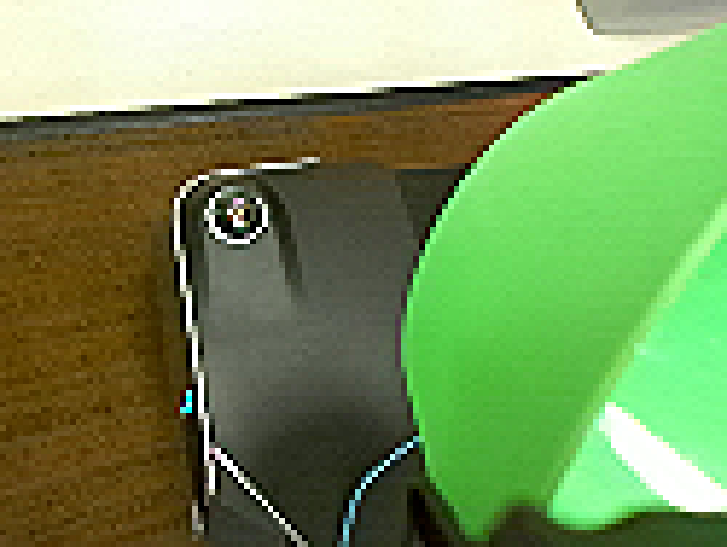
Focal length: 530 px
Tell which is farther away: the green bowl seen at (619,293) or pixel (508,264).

pixel (508,264)

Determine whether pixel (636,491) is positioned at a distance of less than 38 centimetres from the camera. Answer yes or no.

yes

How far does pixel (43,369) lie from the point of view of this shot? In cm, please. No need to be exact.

69 centimetres

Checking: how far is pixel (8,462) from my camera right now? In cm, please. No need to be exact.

65 centimetres

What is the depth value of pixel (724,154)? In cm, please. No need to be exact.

11 centimetres

